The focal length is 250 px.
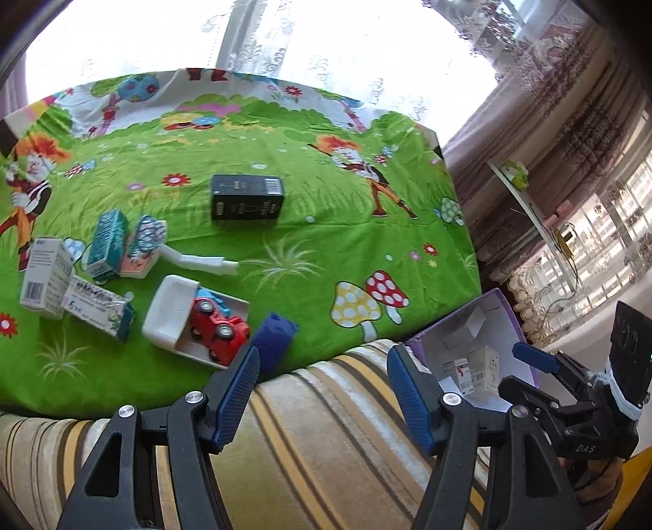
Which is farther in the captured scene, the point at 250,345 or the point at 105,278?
the point at 105,278

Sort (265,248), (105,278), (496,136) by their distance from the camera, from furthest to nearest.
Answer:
(496,136) → (265,248) → (105,278)

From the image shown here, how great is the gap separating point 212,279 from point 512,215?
177.5cm

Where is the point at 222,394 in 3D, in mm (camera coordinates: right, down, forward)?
(-35, 39, 77)

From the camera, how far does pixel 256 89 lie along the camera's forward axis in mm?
453

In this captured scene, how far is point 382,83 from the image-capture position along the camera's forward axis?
60.1 cm

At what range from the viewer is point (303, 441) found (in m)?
0.129

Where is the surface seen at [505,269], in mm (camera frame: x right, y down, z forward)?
(1286, -90, 1417)

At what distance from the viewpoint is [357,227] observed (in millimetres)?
349

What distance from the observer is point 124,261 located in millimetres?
188

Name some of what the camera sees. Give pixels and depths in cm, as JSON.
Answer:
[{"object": "blue block", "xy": [274, 334], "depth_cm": 20.0}, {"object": "red toy truck", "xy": [218, 328], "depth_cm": 17.0}, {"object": "shelf", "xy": [532, 213], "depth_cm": 73.6}, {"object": "white tray", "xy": [171, 314], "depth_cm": 17.5}, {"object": "green cartoon cloth", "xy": [326, 228], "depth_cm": 32.3}, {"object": "black box", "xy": [247, 197], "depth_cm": 25.3}]

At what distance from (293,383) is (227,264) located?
123 millimetres

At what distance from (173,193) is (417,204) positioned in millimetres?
421

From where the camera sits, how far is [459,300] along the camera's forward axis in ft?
1.172

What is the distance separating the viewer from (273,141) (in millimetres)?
400

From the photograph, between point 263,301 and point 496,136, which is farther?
point 496,136

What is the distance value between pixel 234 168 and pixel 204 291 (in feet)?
0.701

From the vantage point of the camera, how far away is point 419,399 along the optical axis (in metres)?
0.075
